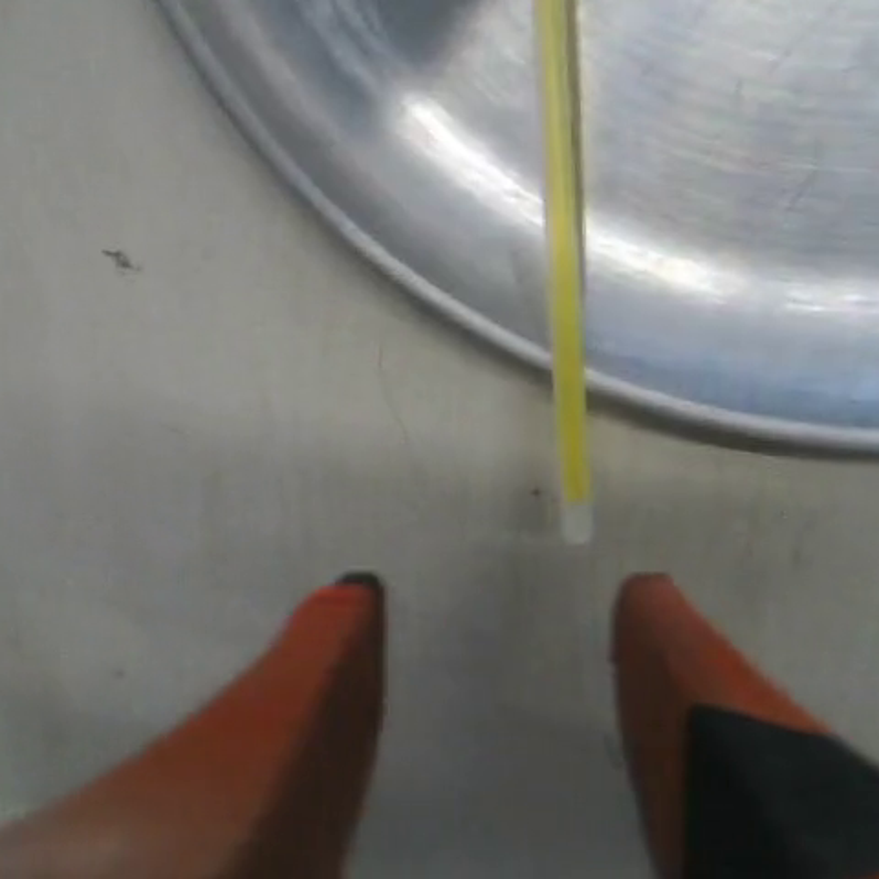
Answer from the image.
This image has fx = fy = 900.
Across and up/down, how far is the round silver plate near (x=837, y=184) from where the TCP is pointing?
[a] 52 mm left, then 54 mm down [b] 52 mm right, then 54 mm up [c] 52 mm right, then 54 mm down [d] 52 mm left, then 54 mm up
b
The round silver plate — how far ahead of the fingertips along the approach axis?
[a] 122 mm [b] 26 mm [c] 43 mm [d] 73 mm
c
